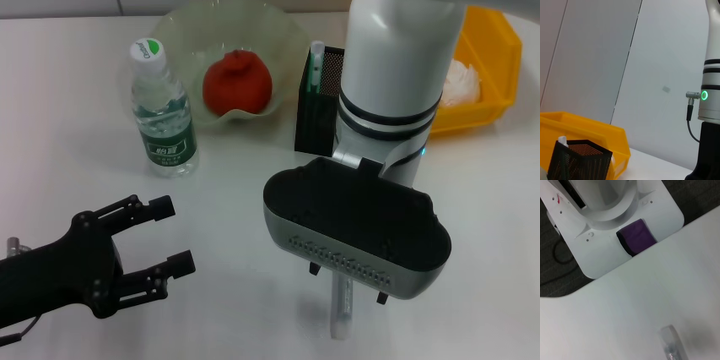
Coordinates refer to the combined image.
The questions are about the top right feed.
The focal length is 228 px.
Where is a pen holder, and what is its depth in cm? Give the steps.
Location: (578, 159)
Opposite edges: (551, 159), (610, 161)
Apparent size = sqrt((610 - 551)^2 + (161 - 159)^2) = 59 px
Real size: about 9.8 cm
Depth = focal length * real size / apparent size = 228 * 9.8 / 59 = 37.9 cm
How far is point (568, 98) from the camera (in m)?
0.686
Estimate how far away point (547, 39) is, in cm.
56.0
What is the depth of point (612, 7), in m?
0.784
